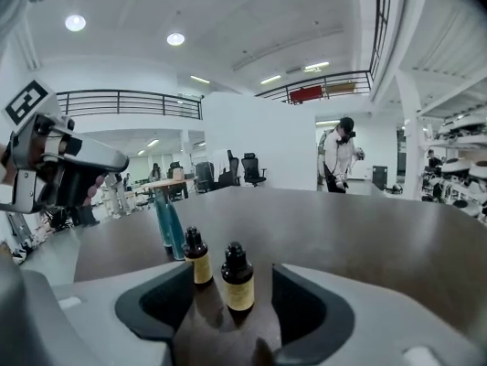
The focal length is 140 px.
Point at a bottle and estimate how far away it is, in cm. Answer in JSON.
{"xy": [194, 248], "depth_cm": 15.0}
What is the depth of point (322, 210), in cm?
36.8
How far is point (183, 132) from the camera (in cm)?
445.0
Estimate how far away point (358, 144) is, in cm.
372.2
